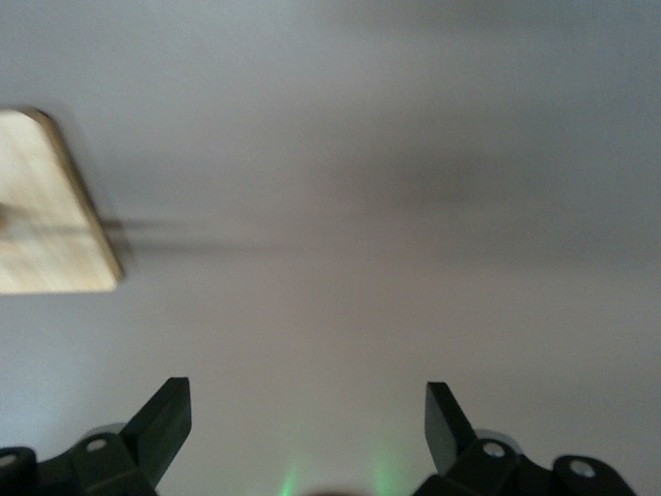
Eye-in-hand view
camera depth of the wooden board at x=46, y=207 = 31.7 cm.
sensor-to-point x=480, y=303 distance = 36.8 cm.
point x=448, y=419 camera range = 12.3 cm.
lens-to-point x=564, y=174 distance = 29.4 cm.
